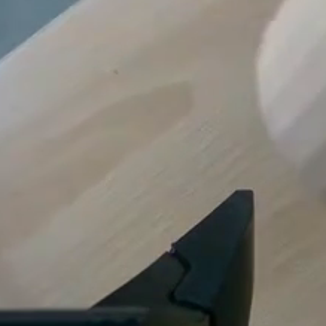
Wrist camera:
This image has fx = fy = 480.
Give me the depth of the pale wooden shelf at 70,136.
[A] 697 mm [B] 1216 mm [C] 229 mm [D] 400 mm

[C]

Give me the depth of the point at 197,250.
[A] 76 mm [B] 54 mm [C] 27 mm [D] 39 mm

[A]

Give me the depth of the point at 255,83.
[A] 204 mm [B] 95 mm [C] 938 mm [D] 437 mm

[A]

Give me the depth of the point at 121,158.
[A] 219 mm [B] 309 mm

[A]

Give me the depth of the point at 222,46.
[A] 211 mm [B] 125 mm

[A]

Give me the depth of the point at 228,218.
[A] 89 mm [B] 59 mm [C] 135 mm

[A]

